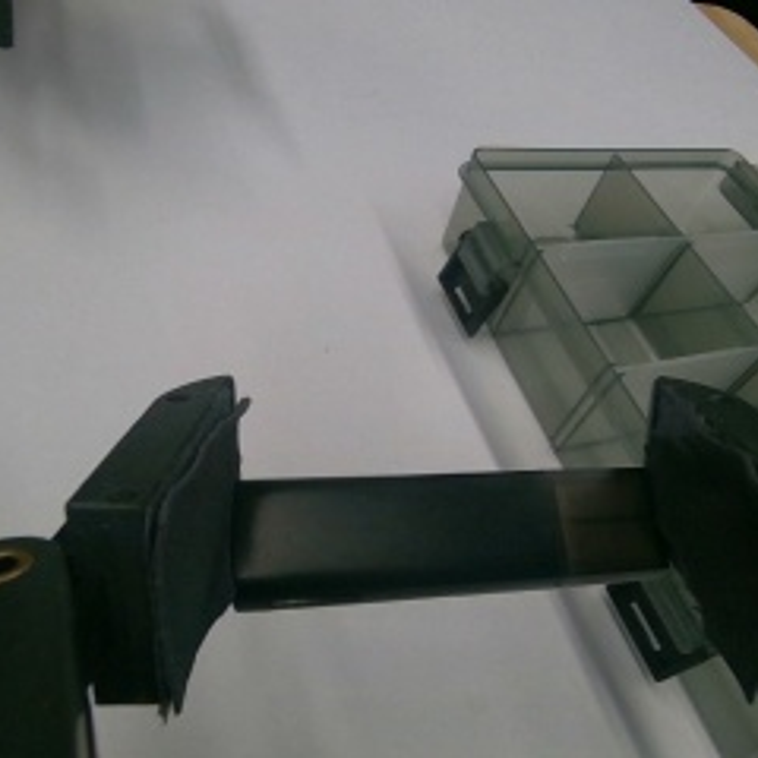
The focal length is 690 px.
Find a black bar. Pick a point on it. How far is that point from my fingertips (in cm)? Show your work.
Where the fingertips would meet: pixel (438, 418), depth ~ 11.2 cm
Black bar: pixel (393, 538), depth ~ 8.3 cm
Ahead = object depth - fingertip depth = 8.3 - 11.2 = -2.9 cm
Right of the fingertips ~ -0.8 cm
Down from the fingertips ~ 1.3 cm
Straight-line distance = sqrt(ahead**2 + right**2 + down**2) = sqrt((-2.9)**2 + (-0.8)**2 + 1.3**2) = 3.3 cm
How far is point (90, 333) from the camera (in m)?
0.203
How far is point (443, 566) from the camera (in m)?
0.082
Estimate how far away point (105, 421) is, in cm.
18.7
